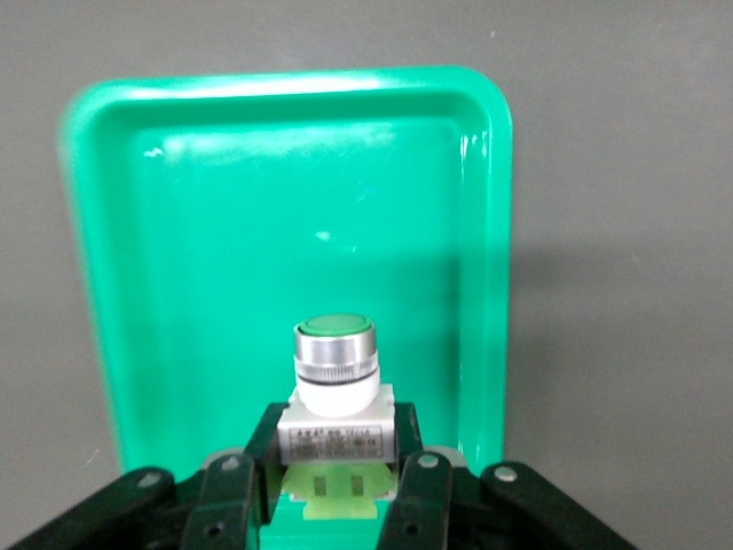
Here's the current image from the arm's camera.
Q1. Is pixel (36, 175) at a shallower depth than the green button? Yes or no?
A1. no

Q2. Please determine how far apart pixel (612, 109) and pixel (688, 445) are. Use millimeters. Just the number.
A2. 253

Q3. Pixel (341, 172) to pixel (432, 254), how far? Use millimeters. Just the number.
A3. 81

